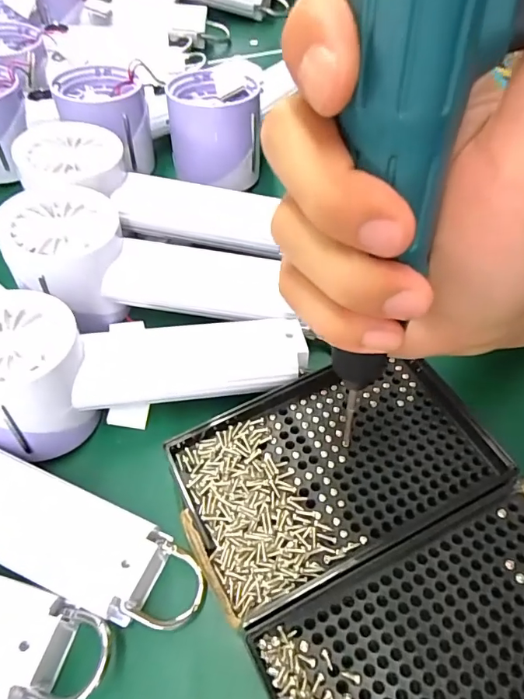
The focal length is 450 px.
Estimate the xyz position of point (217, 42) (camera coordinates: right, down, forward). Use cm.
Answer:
(-4.5, -30.1, 49.0)

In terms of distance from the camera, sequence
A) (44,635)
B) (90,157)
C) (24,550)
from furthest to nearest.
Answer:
(90,157) → (24,550) → (44,635)

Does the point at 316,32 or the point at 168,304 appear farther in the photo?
the point at 168,304

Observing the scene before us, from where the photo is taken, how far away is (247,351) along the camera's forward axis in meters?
0.24

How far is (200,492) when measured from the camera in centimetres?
20.2

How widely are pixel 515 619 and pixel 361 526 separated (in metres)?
0.07

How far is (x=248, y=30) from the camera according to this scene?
0.51 metres

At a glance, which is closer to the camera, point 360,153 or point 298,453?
point 360,153

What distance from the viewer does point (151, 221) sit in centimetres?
29.7

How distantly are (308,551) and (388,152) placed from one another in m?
0.15

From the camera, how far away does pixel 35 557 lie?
0.18 meters

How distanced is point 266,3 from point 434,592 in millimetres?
569

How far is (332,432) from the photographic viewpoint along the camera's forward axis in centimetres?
22.0

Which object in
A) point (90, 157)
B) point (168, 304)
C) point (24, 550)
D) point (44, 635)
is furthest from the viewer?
point (90, 157)

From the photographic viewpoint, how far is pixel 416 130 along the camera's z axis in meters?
0.12

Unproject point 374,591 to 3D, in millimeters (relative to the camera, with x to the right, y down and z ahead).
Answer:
(46, 100, 176)

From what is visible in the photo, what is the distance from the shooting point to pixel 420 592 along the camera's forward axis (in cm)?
17.5

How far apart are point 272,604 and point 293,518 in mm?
37

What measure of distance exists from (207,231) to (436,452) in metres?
0.19

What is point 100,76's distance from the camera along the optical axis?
0.36 meters

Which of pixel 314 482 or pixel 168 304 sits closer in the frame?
pixel 314 482

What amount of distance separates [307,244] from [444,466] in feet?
0.43

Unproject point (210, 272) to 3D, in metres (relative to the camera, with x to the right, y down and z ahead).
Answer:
(-0.030, -0.044, 0.271)
